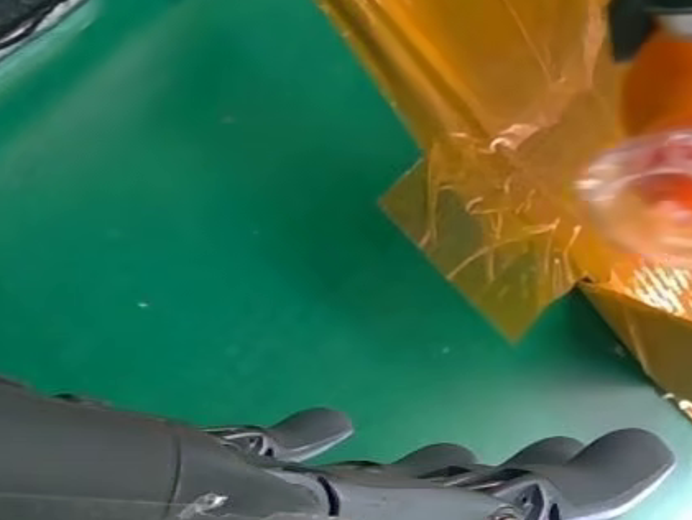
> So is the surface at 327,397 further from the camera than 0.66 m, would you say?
no
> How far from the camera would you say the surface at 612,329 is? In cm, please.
39.2 cm
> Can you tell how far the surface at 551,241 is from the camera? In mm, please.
365 mm
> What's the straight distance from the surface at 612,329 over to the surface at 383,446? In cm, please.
15.8 cm
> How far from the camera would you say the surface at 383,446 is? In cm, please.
31.4 cm
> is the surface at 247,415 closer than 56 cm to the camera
yes
